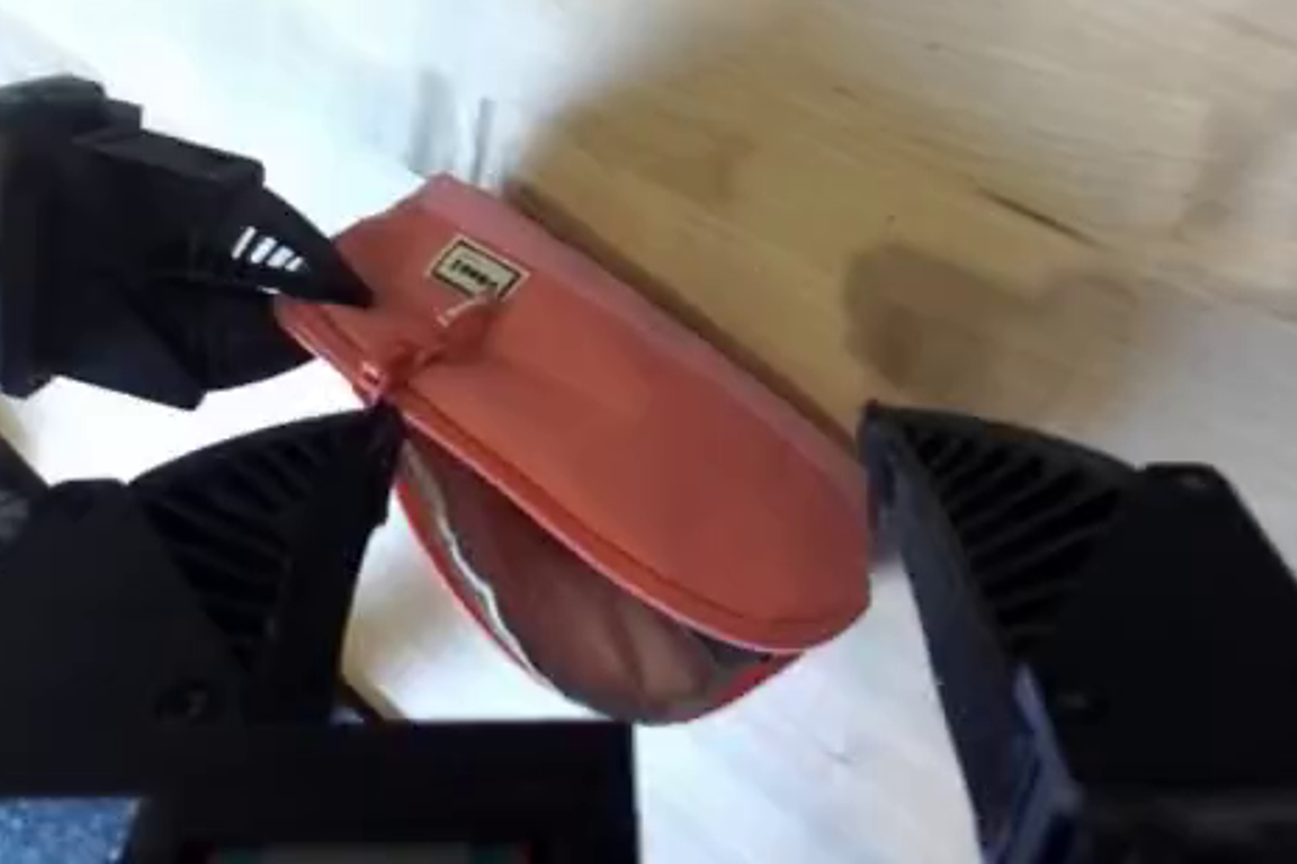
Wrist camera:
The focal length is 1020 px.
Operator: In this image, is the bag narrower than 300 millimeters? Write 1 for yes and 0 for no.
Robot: 1
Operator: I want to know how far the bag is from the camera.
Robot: ~310 millimeters
